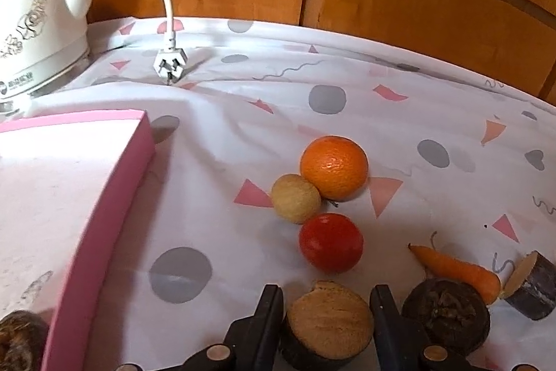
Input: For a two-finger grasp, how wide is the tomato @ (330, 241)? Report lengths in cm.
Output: 2.8 centimetres
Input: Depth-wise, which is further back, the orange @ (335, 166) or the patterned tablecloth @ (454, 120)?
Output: the patterned tablecloth
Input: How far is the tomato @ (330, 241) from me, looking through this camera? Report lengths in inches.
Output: 5.6 inches
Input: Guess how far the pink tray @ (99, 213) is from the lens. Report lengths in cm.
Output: 11.5 centimetres
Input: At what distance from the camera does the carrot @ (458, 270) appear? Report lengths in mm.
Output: 154 millimetres
